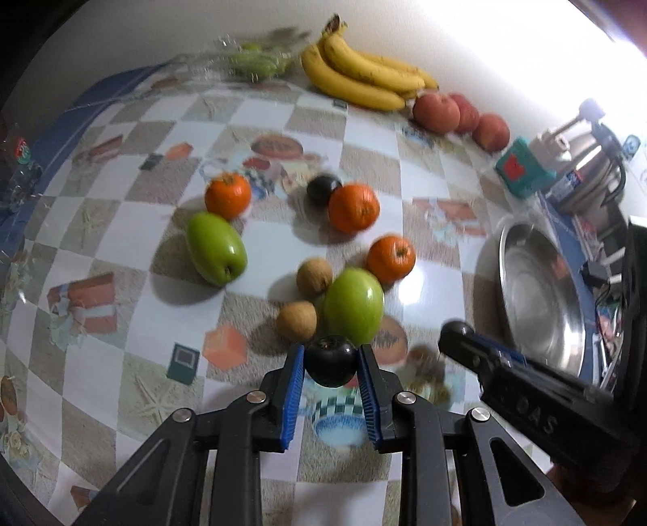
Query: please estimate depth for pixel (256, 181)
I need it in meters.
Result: 0.200 m
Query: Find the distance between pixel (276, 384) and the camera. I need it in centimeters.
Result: 8.5 cm
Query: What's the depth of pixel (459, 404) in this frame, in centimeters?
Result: 16.9 cm
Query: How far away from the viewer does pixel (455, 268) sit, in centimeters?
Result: 21.6 cm
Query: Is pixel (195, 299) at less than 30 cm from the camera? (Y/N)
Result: Y
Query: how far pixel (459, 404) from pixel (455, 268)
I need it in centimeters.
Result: 12.5 cm
